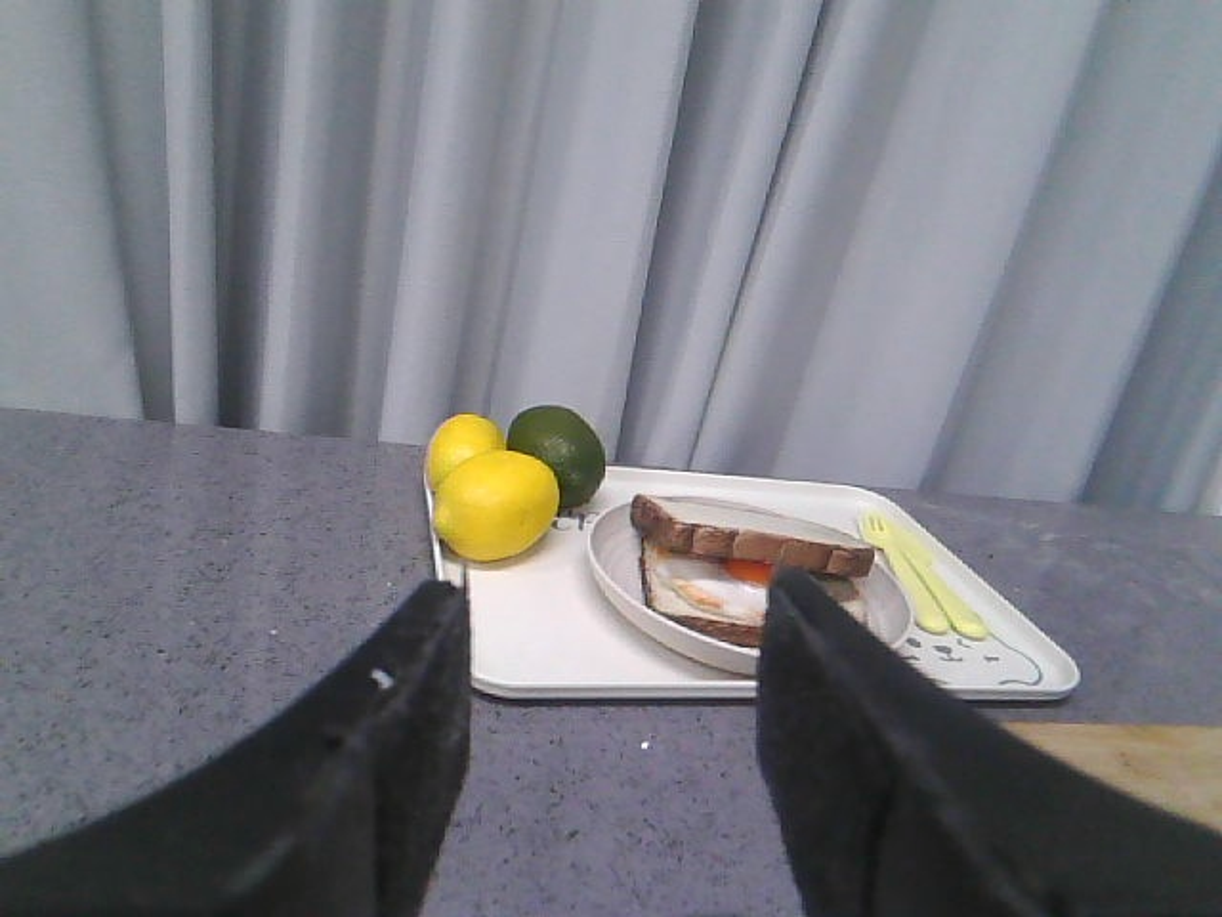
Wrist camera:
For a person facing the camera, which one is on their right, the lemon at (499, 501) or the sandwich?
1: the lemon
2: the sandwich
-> 1
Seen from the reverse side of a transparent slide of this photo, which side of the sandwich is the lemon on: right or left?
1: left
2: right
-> 2
